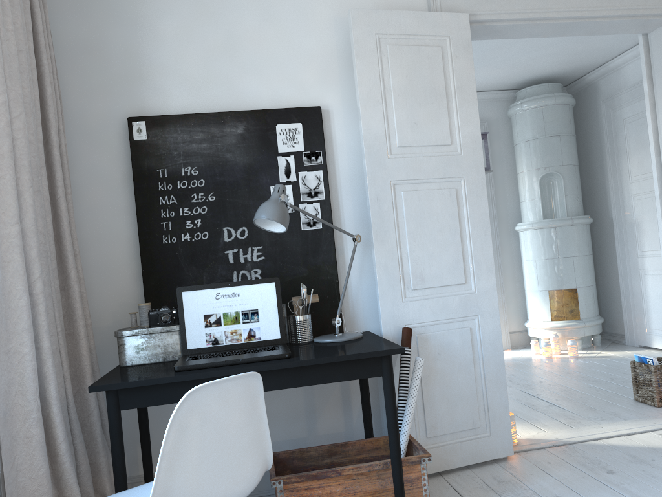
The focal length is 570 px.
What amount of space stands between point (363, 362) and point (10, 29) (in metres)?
1.81

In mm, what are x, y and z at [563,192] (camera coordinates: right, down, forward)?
(2351, -672, 5799)

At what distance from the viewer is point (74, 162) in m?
2.78

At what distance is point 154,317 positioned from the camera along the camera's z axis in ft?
8.06

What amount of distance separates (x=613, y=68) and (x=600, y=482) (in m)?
4.44

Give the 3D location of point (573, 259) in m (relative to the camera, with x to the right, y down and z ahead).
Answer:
(2.43, 0.00, 5.74)

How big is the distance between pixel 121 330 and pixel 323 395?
1051 mm

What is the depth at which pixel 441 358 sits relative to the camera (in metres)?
2.89

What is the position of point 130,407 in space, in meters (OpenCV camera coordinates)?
(-0.73, 0.54, 2.10)

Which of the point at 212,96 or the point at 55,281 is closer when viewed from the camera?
the point at 55,281

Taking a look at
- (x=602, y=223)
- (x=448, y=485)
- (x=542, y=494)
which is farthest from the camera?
(x=602, y=223)

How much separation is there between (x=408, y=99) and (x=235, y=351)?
1.51 m

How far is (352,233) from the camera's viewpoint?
2970 millimetres

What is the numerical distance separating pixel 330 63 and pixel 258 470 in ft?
6.83

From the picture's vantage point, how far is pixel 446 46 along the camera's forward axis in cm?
298

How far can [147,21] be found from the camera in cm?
284

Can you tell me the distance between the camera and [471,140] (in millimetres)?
2991

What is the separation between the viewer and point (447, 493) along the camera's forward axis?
2650 mm

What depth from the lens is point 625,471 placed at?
269cm

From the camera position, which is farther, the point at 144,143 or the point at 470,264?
the point at 470,264

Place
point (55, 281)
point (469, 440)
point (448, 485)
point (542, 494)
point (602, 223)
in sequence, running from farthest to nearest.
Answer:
1. point (602, 223)
2. point (469, 440)
3. point (448, 485)
4. point (542, 494)
5. point (55, 281)

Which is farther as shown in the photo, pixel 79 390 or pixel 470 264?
pixel 470 264

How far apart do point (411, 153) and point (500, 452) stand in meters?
1.61
